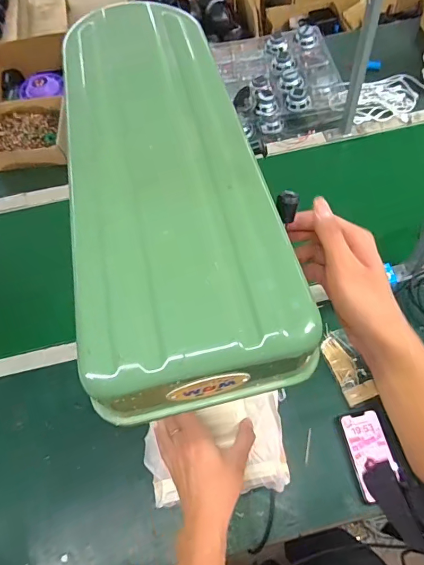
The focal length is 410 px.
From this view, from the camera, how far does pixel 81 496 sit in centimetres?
71.5

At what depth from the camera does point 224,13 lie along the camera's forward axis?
5.206ft

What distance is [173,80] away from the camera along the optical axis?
341mm

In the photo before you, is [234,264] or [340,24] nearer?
[234,264]

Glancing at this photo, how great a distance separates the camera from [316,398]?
74.7 cm

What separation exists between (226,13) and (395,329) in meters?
1.658

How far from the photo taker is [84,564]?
669mm

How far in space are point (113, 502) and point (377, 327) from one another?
0.589 m

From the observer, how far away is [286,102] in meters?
1.095

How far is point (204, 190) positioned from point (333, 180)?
2.484 feet

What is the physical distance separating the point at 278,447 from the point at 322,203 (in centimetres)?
34.1

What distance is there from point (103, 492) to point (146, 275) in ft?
2.009

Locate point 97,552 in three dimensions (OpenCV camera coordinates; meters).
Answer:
(-0.188, 0.443, 0.676)

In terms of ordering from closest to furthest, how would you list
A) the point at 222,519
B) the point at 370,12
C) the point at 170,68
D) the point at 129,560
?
1. the point at 170,68
2. the point at 222,519
3. the point at 129,560
4. the point at 370,12

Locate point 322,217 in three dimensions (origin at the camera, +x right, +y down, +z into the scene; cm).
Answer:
(9.4, -5.5, 34.6)

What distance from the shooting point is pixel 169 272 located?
24.3cm

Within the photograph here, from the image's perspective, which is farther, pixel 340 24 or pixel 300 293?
pixel 340 24

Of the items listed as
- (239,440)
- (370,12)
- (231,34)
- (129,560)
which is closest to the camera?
(239,440)

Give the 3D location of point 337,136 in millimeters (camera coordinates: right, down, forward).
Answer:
(334, -388, 1082)

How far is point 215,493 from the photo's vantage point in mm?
436

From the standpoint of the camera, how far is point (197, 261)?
0.247 meters

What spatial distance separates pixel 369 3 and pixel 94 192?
83.2cm

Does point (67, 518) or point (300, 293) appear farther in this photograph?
point (67, 518)
